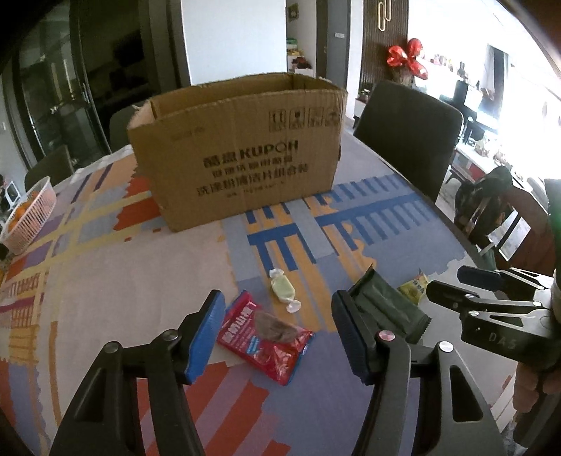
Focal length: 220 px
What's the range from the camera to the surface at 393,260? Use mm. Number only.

221

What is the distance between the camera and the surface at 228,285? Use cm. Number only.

21.0

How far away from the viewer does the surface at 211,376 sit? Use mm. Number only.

151

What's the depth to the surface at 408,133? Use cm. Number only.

55.0

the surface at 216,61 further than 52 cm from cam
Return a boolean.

true

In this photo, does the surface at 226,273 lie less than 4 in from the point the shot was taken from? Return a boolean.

false

